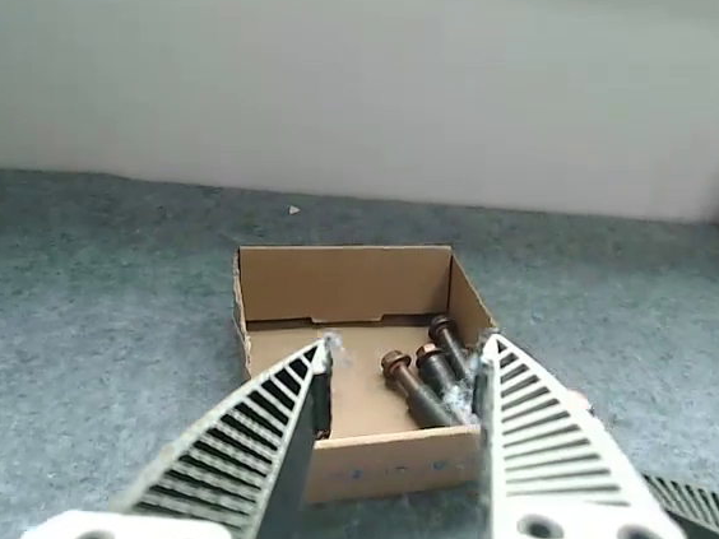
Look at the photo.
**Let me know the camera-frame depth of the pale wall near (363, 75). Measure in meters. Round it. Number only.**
0.48

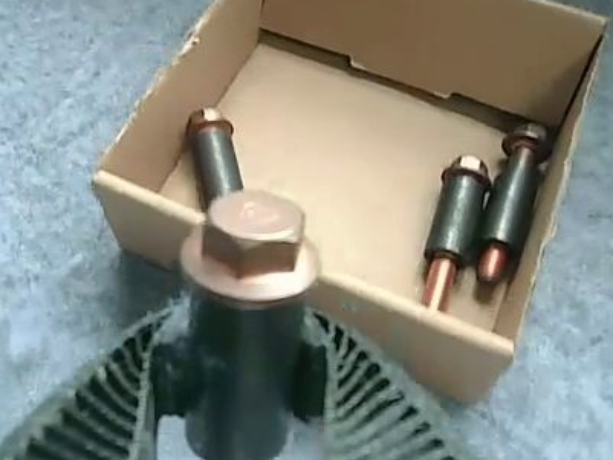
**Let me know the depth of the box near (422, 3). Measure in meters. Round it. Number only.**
0.30

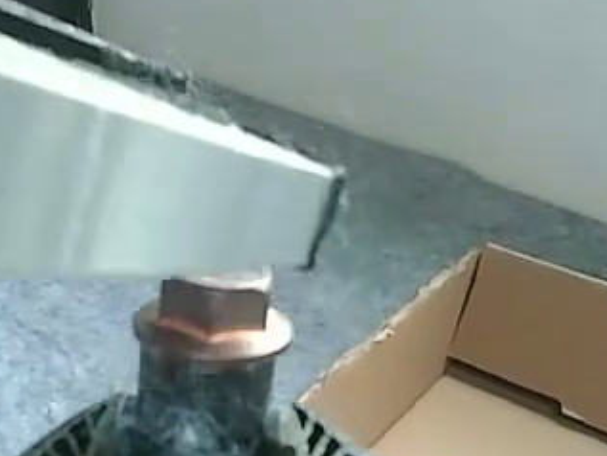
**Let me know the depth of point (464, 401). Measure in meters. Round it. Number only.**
0.35

